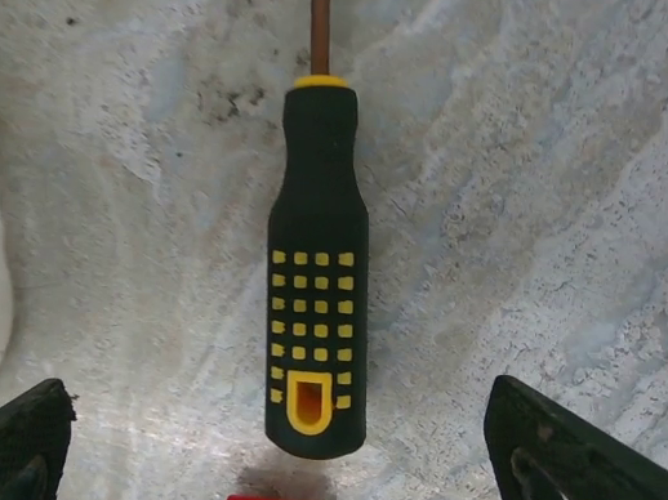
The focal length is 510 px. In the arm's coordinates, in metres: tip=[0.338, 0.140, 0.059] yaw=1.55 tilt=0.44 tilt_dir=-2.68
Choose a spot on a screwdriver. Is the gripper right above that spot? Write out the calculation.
Screwdriver: at (319, 272)
Where the gripper would land: (300, 362)
Error right in the image ≈ 0.005 m
Error up in the image ≈ 0.021 m
Image right, in the arm's axes = (cos(yaw), sin(yaw)) = (cos(1.55), sin(1.55)) = (0.021, 1.000)
Image up, in the arm's axes = (-sin(yaw), cos(yaw)) = (-1.000, 0.021)
Move = error right × image right + error up × image up = 0.005 × (0.021, 1.000) + 0.021 × (-1.000, 0.021) = (-0.021, 0.005) m
New position = tip + move = (0.338, 0.140) + (-0.021, 0.005) = (0.317, 0.145) m
Distance to move = √((-0.021)² + 0.005²) = 0.022 m
Lined up (within 0.02 m)? 0.022 ≥ 0.02, so no
